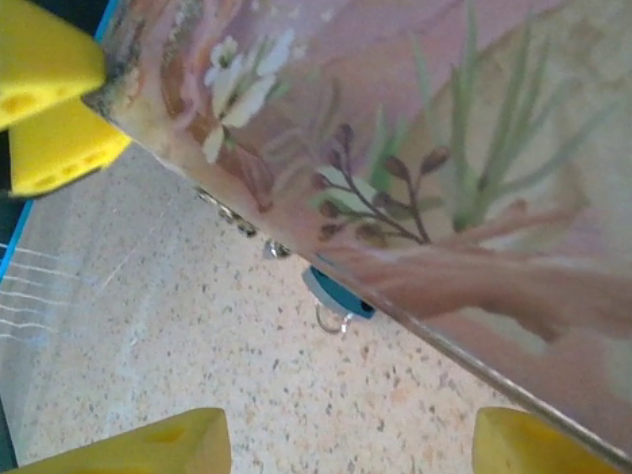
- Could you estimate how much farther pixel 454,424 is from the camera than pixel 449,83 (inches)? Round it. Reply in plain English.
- Subtracting the depth of pixel 449,83 from that of pixel 454,424 gives 3 inches.
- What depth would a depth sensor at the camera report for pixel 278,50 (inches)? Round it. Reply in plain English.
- In this image, the depth of pixel 278,50 is roughly 4 inches.
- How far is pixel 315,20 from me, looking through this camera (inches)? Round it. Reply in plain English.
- The camera is separated from pixel 315,20 by 4 inches.
